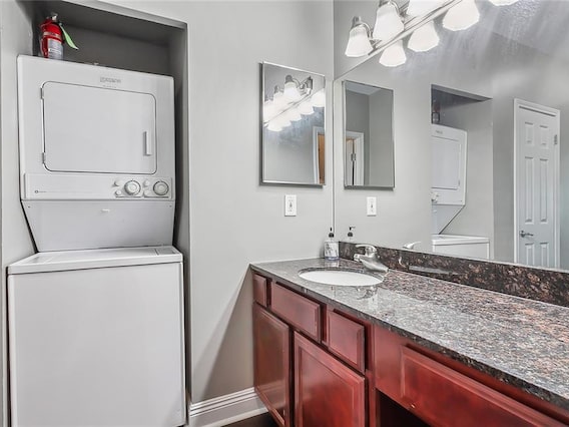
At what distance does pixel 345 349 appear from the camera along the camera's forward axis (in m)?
1.04

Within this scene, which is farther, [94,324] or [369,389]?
[94,324]

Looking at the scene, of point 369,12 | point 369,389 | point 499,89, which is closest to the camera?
point 369,389

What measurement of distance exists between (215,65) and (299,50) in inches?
22.2

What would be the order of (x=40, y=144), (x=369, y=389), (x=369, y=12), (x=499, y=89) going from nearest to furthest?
(x=369, y=389)
(x=499, y=89)
(x=40, y=144)
(x=369, y=12)

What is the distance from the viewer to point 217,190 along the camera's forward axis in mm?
1703

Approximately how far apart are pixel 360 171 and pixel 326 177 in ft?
0.72

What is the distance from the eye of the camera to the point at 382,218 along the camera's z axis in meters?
1.87

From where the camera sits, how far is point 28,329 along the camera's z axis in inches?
50.7

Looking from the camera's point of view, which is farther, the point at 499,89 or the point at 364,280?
the point at 364,280

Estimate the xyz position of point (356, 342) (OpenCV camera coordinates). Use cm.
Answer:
(23, 41, 99)

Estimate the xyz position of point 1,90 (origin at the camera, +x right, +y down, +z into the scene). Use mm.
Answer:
(-1176, -510, 1257)

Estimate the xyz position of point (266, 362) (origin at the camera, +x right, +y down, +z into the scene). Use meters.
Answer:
(-0.09, 0.78, 1.62)

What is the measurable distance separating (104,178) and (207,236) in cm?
60

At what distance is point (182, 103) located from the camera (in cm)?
175

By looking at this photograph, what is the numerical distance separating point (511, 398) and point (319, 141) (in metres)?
1.63

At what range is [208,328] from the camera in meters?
1.69

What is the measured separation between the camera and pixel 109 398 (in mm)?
1426

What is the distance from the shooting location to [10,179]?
134 centimetres

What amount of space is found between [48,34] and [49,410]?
1.82 m

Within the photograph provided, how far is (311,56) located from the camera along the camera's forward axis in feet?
6.51

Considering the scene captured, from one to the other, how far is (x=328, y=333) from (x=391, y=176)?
3.42 ft

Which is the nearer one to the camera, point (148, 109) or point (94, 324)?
point (94, 324)
